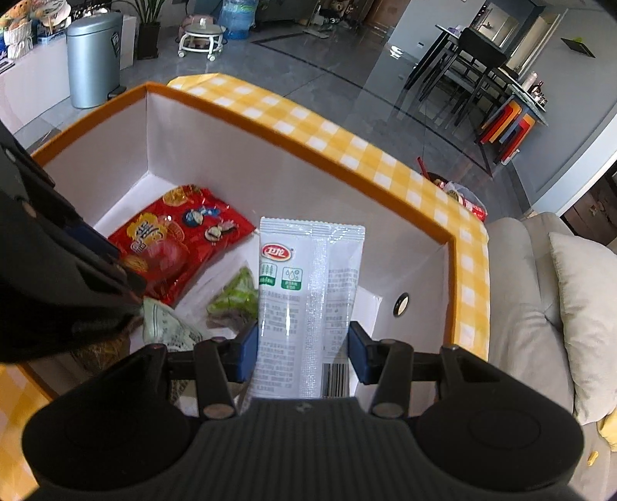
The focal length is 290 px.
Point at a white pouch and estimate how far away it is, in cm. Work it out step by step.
Position in the image: (309, 293)
Opposite edges: (259, 308), (351, 313)
Apparent size = sqrt((351 - 259)^2 + (313 - 308)^2) = 92 px
Actual size ≈ 4.6 cm
Depth = focal length * actual size / apparent size = 290 * 4.6 / 92 = 14.5 cm
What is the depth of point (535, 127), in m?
1.775
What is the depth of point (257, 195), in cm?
24.7
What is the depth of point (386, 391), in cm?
6.6
